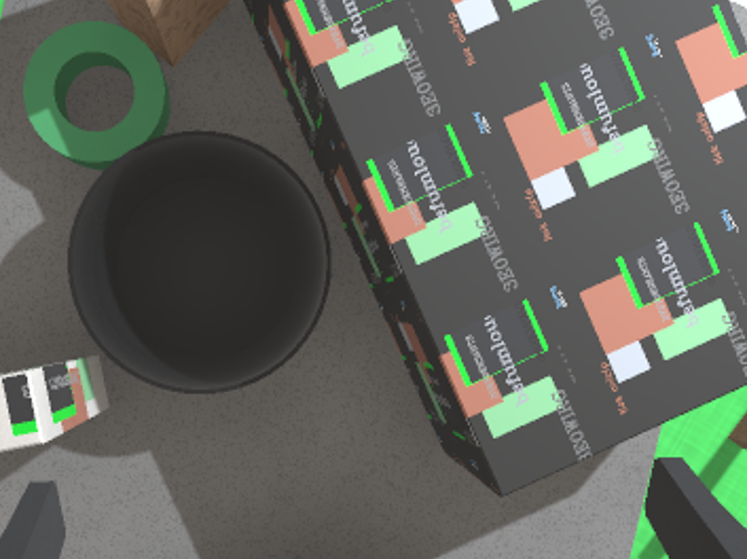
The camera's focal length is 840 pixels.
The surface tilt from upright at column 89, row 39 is 90 degrees.
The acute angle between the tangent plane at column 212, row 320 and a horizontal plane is 0 degrees.
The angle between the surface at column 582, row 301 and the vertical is 90 degrees.
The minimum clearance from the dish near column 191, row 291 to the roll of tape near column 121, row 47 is 0.9 cm.
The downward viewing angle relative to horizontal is 83 degrees.
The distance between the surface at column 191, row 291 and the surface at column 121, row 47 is 10.1 cm.
